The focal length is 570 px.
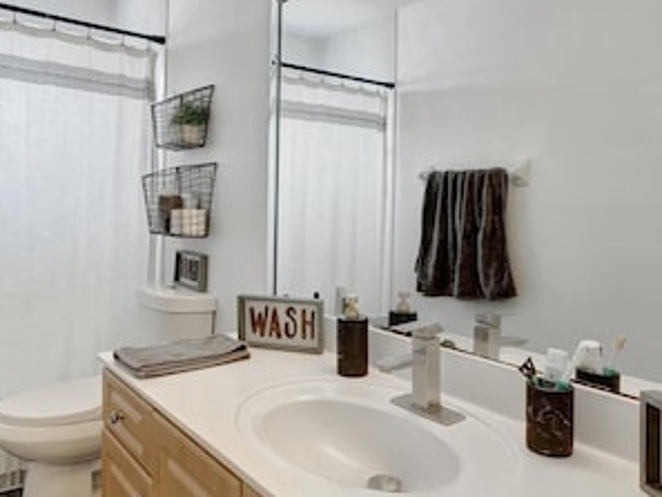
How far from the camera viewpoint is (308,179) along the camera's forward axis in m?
1.72

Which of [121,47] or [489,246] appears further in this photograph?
[121,47]

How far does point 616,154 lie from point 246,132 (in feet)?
3.96

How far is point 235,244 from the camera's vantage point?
2.01m

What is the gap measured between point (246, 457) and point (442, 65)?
95 centimetres

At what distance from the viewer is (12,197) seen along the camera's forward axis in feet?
7.37

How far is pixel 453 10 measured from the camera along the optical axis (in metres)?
1.31

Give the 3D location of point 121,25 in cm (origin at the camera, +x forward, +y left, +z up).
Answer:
(284, 111, 118)

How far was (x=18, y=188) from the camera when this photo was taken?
7.41 feet

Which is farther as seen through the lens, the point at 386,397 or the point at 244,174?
the point at 244,174

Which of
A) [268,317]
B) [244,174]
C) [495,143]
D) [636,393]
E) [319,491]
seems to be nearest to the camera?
[319,491]

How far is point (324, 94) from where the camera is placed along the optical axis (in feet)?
5.41

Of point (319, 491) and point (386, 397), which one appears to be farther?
point (386, 397)

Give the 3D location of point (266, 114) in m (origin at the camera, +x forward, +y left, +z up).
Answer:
(1.82, 0.22, 0.44)

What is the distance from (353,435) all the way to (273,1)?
1.30 metres

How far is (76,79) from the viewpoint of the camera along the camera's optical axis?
92.0 inches

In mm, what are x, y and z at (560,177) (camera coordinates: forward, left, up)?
(1143, -439, 145)

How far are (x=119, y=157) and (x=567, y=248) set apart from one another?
198 cm

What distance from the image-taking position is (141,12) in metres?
2.65

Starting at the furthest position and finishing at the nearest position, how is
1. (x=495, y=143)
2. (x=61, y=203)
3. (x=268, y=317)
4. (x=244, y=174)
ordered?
1. (x=61, y=203)
2. (x=244, y=174)
3. (x=268, y=317)
4. (x=495, y=143)

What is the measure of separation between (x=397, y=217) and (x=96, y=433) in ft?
4.28

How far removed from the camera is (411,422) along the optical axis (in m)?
1.17

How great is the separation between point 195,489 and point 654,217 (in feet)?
3.10
